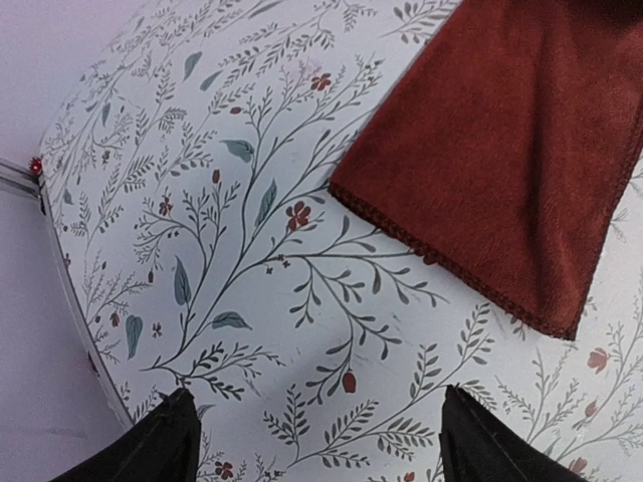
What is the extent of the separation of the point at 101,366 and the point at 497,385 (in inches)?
11.15

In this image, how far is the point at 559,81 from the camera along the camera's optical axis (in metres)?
0.146

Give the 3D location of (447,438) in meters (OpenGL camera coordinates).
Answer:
(0.039, -0.062, -0.087)

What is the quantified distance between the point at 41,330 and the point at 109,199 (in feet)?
0.533

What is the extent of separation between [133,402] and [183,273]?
108 millimetres

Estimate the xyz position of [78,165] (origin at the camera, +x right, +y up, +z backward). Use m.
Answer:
(-0.250, 0.074, -0.292)

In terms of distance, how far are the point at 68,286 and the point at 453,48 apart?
0.373 m

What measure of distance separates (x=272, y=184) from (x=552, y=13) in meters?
0.216

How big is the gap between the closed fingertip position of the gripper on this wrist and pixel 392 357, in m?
0.073

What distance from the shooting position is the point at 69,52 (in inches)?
12.38

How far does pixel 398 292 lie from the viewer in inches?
6.41

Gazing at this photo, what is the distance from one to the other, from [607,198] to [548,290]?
0.063 metres

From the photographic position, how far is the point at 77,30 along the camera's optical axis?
0.302 m

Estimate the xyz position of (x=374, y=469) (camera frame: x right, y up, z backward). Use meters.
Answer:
(0.028, -0.119, -0.146)

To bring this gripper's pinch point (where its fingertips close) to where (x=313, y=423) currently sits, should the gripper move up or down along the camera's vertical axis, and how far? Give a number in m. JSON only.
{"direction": "down", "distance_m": 0.047}

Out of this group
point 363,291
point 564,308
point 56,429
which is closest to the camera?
point 564,308

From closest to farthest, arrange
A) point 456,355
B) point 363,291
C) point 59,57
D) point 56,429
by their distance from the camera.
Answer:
1. point 456,355
2. point 363,291
3. point 56,429
4. point 59,57

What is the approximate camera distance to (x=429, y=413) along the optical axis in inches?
5.67

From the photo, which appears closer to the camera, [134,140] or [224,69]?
[224,69]

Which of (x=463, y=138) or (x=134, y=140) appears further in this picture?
(x=134, y=140)

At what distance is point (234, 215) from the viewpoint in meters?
0.205

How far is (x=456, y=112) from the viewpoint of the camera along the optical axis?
164mm

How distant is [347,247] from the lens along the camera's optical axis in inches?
6.97

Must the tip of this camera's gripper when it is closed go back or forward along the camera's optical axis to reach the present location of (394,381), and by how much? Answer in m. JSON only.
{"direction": "forward", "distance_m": 0.060}

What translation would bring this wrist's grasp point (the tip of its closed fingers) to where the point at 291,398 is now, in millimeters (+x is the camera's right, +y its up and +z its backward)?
(-15, -35, -75)

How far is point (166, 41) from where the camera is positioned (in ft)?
0.936

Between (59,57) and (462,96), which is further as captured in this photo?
(59,57)
